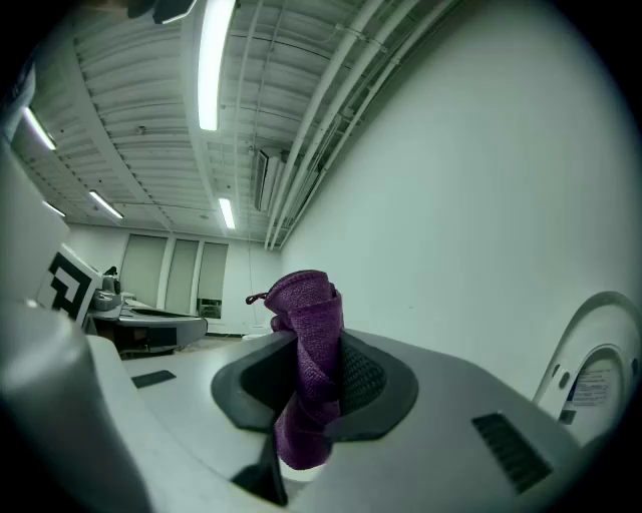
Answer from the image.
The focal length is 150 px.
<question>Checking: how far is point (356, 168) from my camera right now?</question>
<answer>124.9 centimetres</answer>
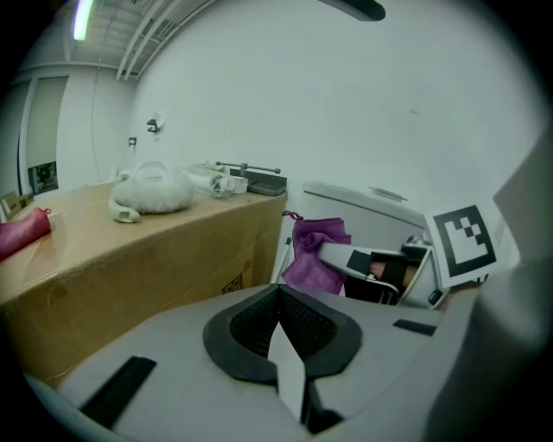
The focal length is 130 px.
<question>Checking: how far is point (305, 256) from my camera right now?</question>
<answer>17.6 centimetres</answer>
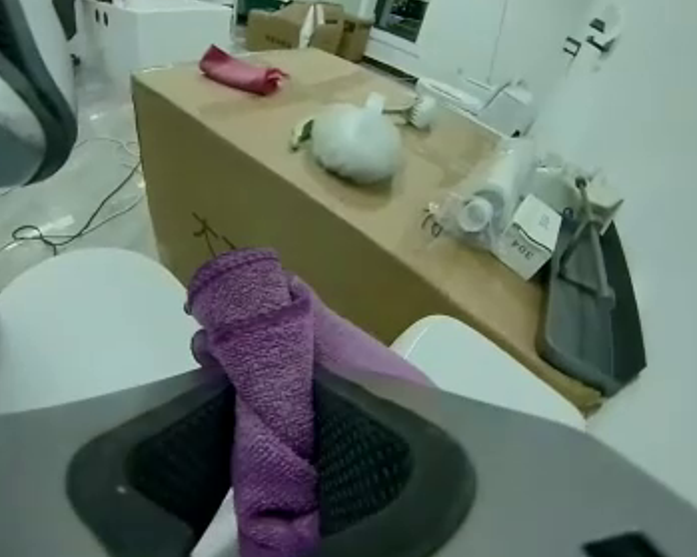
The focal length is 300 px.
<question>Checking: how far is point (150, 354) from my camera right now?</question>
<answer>36.0 centimetres</answer>
